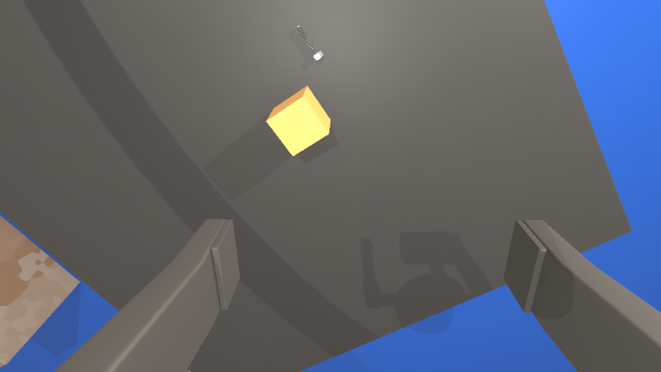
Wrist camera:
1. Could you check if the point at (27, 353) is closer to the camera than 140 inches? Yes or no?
yes
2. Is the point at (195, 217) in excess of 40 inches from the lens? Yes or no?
no
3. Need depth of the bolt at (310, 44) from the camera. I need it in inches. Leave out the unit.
15.9
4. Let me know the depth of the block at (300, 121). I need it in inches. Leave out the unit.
15.7
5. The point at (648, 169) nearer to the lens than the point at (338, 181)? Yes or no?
no
